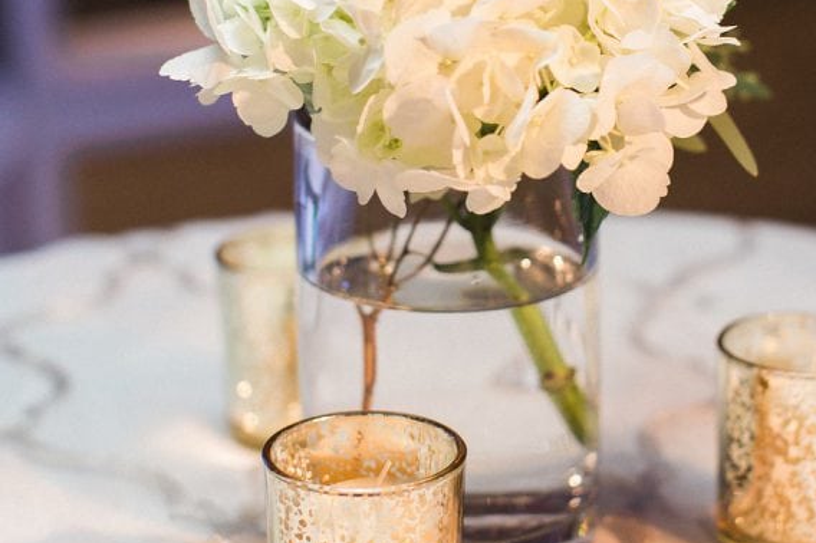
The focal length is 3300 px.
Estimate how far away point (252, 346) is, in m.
1.166
